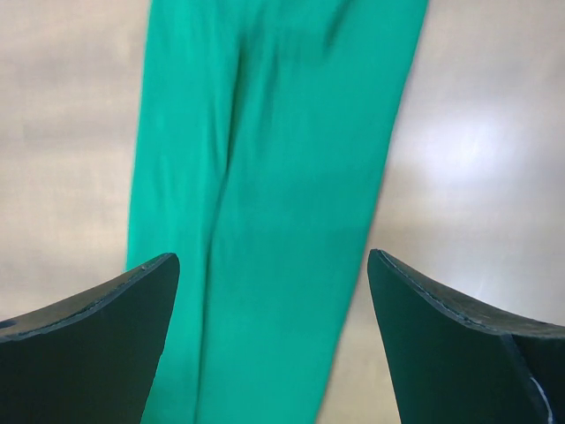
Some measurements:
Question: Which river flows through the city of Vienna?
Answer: The Danube

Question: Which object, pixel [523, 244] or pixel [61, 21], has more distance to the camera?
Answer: Pixel [61, 21] is the more distant one.

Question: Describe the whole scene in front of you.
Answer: A green piece of fabric with a long fold running along it lies on a pale, wood-look surface. Two dark gripper fingers reach in from the lower left and lower right, and there is a bright patch of reflected light on the right side of the surface.

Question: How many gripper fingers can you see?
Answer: I can see two gripper fingers.

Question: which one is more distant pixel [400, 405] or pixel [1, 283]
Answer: It would be pixel [1, 283].

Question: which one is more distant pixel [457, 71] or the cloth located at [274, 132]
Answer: It would be the cloth located at [274, 132].

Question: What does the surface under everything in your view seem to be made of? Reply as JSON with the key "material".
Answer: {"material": "wood or a wood-look laminate"}

